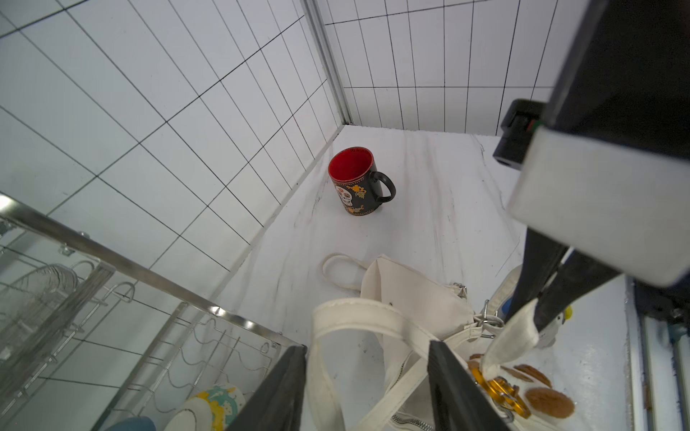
Measured across, the red-lined mug seen at [362, 199] comes to 9.1 cm.
The distance from the camera to the strap seen at [334, 255] is 51.6 cm.
Physically, the red-lined mug seen at [362, 199] is about 14.5 cm in length.
The image puts the red-lined mug seen at [362, 199] at a depth of 52.5 cm.
As the crow flies, the strap seen at [334, 255] to the red-lined mug seen at [362, 199] is 12.7 cm.
